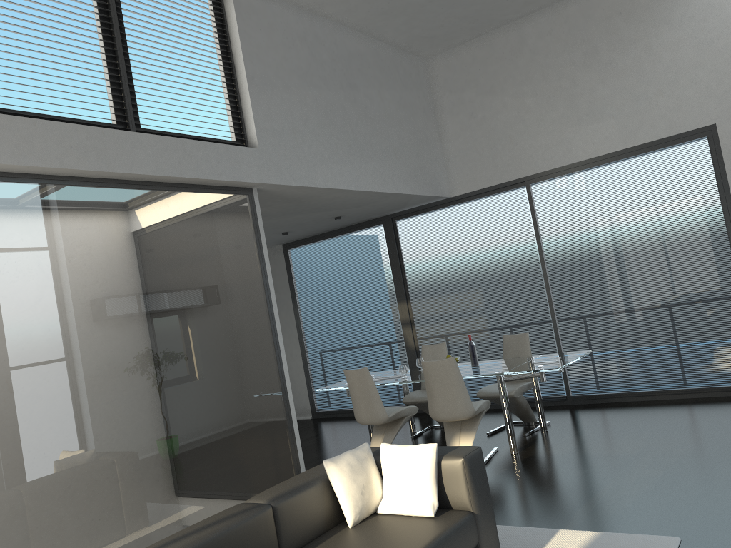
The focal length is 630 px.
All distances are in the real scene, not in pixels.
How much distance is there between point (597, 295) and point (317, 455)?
358 centimetres

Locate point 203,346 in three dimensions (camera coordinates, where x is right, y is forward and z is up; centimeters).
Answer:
(-120, 472, -54)

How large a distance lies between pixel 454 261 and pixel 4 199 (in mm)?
5438

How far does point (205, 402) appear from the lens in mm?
4641

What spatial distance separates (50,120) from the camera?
13.3ft

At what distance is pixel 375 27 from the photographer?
271 inches

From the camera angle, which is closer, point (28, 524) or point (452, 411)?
point (28, 524)

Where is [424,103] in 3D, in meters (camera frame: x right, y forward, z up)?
(0.73, 7.87, 2.13)

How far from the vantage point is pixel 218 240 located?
5.01 meters

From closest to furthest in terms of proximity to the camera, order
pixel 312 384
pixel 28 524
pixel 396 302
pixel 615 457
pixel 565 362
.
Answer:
pixel 28 524 → pixel 615 457 → pixel 565 362 → pixel 396 302 → pixel 312 384

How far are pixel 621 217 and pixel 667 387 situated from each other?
1.86 metres

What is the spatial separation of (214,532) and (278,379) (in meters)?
2.45

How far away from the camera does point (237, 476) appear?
476cm

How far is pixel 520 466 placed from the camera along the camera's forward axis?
17.2 feet

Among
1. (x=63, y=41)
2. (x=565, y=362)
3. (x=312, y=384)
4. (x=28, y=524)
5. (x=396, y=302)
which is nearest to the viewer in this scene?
(x=28, y=524)

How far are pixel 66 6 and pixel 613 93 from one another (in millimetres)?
5325

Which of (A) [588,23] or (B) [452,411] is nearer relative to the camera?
(B) [452,411]

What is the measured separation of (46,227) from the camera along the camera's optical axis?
3915 millimetres

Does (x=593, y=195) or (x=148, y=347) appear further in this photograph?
(x=593, y=195)

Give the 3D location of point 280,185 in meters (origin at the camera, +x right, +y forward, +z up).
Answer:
(-0.74, 5.51, 0.77)

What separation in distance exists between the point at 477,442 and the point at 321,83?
3.87 meters

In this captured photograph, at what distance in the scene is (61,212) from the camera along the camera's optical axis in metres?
4.01

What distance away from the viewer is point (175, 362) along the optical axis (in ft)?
14.7
